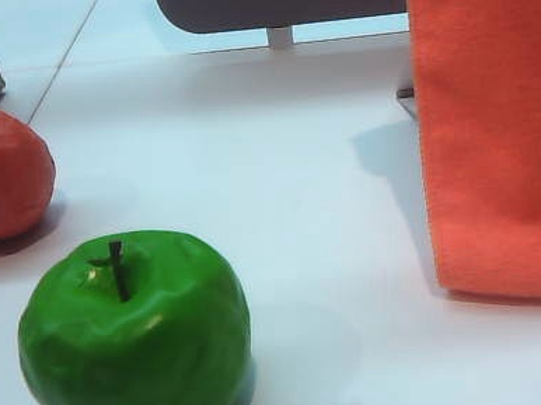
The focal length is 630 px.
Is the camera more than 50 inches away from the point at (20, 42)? no
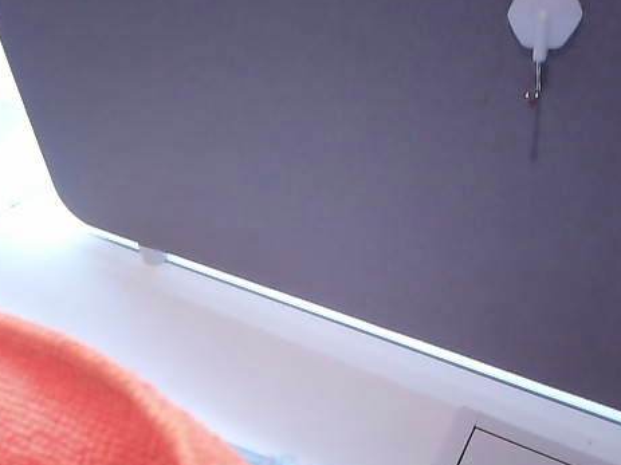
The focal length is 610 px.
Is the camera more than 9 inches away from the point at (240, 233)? yes
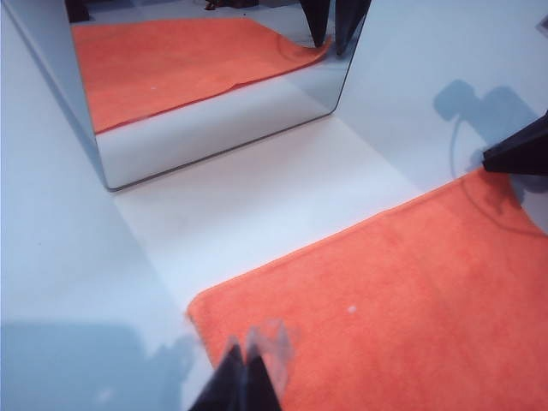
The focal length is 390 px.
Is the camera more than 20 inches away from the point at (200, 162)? no
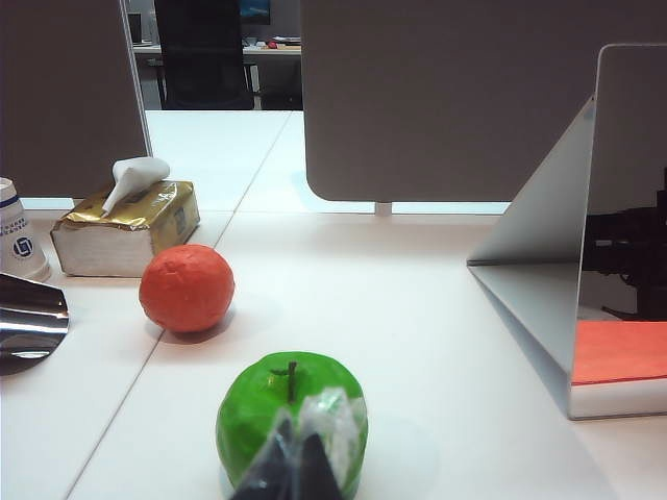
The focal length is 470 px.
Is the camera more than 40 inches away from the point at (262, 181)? no
